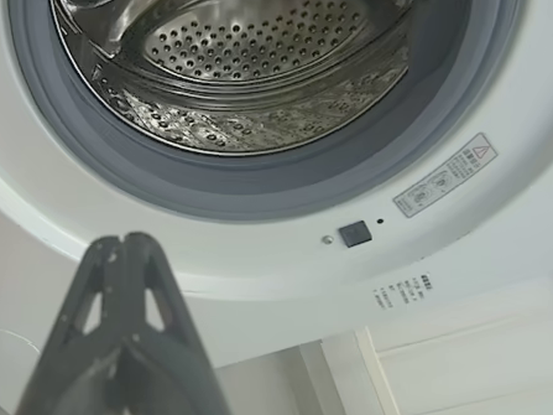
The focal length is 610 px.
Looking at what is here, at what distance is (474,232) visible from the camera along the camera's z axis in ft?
1.725

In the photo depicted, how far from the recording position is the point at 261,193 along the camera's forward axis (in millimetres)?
523

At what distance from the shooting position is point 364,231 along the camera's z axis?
0.544 m

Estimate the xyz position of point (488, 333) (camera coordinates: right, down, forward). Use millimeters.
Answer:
(612, 376, 1978)

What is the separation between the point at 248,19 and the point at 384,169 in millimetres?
404

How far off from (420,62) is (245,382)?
1.172 meters

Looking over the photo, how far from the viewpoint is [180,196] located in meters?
0.514

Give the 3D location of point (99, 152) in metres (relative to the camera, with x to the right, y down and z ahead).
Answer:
(-0.142, -0.045, 0.477)

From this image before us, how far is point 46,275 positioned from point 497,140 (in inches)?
15.26

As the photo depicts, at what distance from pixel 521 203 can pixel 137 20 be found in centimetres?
53.7

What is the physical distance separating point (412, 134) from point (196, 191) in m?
0.173

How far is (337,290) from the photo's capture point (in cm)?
56.0

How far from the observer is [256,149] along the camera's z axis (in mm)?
546

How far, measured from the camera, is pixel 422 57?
0.476 metres

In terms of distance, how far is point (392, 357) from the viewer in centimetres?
205.6

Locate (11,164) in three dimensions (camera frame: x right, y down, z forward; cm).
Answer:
(-21.7, -3.7, 47.1)

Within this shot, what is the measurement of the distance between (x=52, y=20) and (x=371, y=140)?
10.29 inches

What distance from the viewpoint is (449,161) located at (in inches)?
19.95
